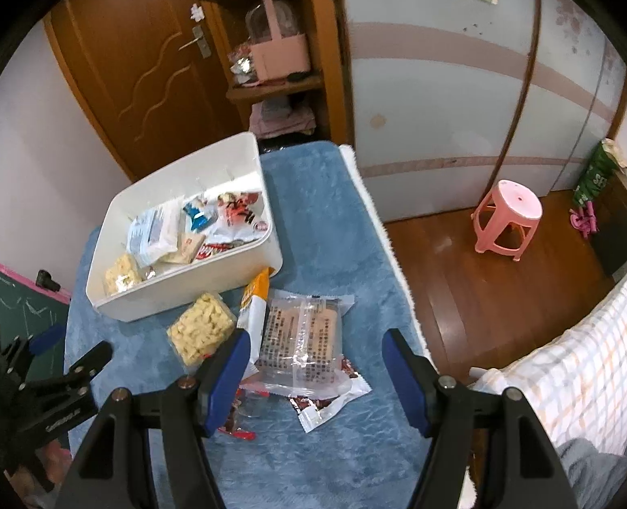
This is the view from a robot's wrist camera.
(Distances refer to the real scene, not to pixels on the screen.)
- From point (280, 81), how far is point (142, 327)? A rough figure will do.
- Roughly 30 in.
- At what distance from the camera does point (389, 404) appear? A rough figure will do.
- Roughly 9 in.
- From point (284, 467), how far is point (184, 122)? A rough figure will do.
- Roughly 59 in.
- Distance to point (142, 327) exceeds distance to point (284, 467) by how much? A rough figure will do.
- Roughly 4 in.
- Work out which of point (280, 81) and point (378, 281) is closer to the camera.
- Point (378, 281).
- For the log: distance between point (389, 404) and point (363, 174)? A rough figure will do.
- Roughly 32 in.
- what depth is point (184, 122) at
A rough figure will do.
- Roughly 44 in.
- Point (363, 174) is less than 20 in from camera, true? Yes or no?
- No.
